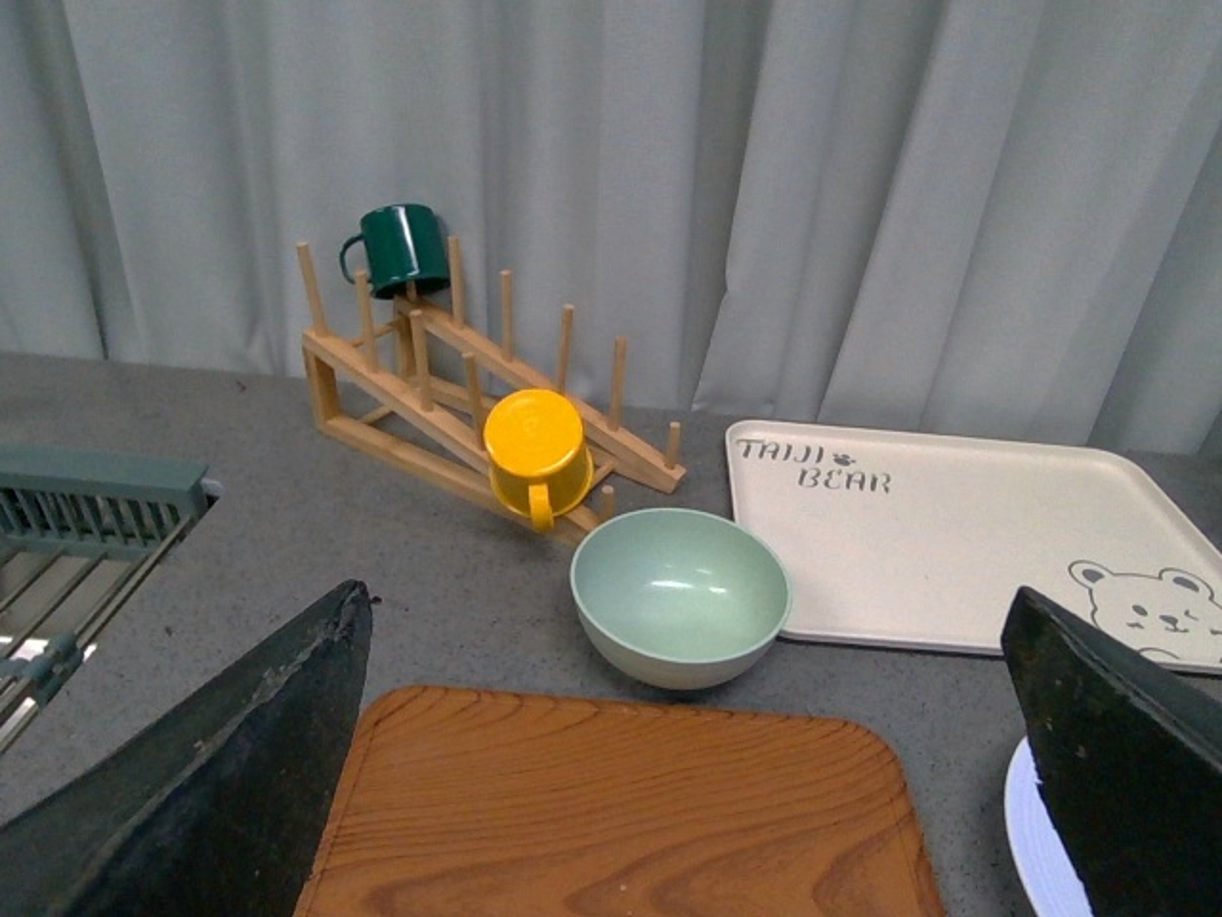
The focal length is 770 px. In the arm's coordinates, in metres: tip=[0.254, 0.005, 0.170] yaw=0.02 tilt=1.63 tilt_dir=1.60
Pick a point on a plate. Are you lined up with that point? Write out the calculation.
Plate: at (1022, 841)
Going straight down, the gripper lands: below the picture
Offset right in the picture ≈ 0.197 m
Offset up in the picture ≈ 0.163 m
Picture right, in the arm's axes = (cos(yaw), sin(yaw)) = (cos(0.02), sin(0.02)) = (1.000, 0.020)
Picture up, in the arm's axes = (-sin(yaw), cos(yaw)) = (-0.020, 1.000)
Move = offset right · picture right + offset up · picture up = 0.197 · (1.000, 0.020) + 0.163 · (-0.020, 1.000) = (0.194, 0.167) m
Goal = tip + move = (0.254, 0.005) + (0.194, 0.167) = (0.448, 0.172) m
Length of the move = √(0.194² + 0.167²) = 0.256 m
Lined up (within 0.02 m)? 0.256 ≥ 0.02, so no
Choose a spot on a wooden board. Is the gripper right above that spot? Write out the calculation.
Wooden board: at (611, 805)
Going straight down, the gripper lands: below the picture
Offset right in the picture ≈ -0.001 m
Offset up in the picture ≈ 0.187 m
Picture right, in the arm's axes = (cos(yaw), sin(yaw)) = (cos(0.02), sin(0.02)) = (1.000, 0.020)
Picture up, in the arm's axes = (-sin(yaw), cos(yaw)) = (-0.020, 1.000)
Move = offset right · picture right + offset up · picture up = -0.001 · (1.000, 0.020) + 0.187 · (-0.020, 1.000) = (-0.005, 0.187) m
Goal = tip + move = (0.254, 0.005) + (-0.005, 0.187) = (0.249, 0.192) m
Length of the move = √((-0.005)² + 0.187²) = 0.187 m
Lined up (within 0.02 m)? 0.187 ≥ 0.02, so no
